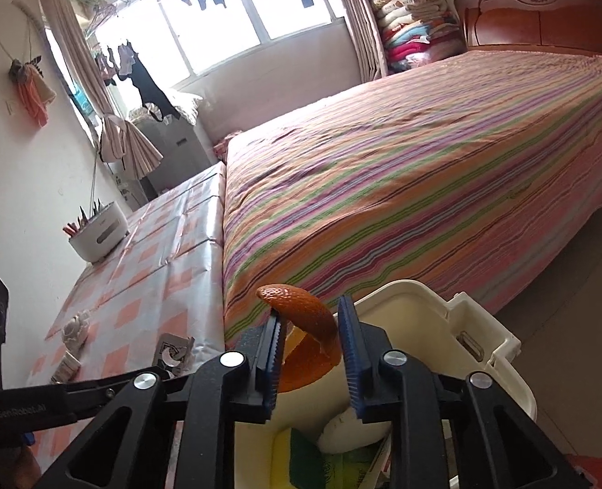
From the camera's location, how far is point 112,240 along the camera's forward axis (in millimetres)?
758

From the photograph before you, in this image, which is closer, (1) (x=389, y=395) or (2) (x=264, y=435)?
(1) (x=389, y=395)

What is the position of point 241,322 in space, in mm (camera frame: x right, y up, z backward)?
(-75, -98, -342)

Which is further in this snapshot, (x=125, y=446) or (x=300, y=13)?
(x=300, y=13)

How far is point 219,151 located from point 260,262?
7.242 ft

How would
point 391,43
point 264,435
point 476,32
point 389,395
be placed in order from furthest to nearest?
point 391,43 > point 476,32 > point 264,435 > point 389,395

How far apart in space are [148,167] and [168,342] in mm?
1750

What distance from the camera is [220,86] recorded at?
2.328 metres

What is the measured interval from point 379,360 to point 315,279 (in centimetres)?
27.8

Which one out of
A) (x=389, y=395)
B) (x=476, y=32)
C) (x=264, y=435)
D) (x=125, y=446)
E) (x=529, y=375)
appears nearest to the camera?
(x=125, y=446)

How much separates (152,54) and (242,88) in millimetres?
1009

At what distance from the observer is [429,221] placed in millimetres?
364

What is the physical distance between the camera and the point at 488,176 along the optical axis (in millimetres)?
362

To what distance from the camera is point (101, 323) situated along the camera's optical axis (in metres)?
0.410

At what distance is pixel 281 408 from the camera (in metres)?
0.244

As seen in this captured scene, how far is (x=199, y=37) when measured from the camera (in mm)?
2056

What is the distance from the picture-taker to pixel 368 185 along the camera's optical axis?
1.287 feet

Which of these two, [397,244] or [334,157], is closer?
[397,244]

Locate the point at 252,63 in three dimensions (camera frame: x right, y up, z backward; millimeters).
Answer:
(-478, 1719, -2291)

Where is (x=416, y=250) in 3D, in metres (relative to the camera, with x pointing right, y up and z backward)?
(0.162, -0.010, -0.377)

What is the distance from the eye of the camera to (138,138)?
1.588 m

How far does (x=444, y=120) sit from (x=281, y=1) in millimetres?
2675

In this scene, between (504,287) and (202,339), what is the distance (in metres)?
0.539
